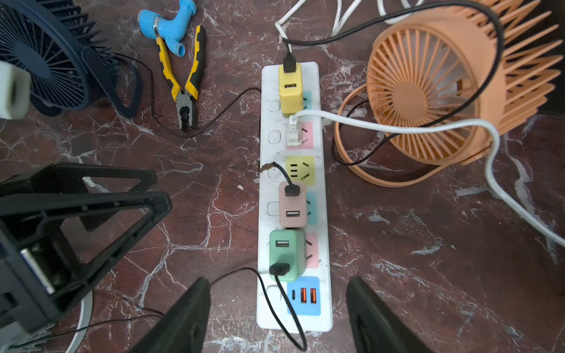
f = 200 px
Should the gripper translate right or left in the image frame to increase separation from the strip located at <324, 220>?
Left.

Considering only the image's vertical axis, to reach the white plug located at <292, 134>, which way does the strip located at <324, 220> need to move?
Up.

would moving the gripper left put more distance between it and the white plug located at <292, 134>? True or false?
True.

